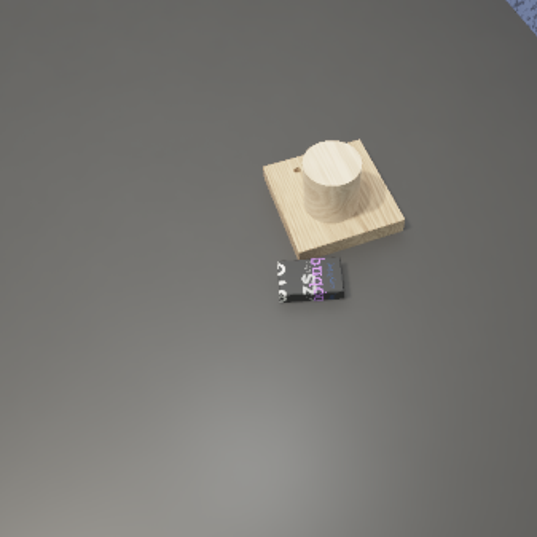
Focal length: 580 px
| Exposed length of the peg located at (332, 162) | 5.0 centimetres |
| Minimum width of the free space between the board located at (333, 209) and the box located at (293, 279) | 0.4 centimetres |
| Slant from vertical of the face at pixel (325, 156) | 90 degrees |
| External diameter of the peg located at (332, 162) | 4.7 centimetres |
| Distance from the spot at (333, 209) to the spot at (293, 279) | 6.4 centimetres |
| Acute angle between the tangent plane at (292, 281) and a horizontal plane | 0 degrees |
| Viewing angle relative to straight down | 31 degrees |
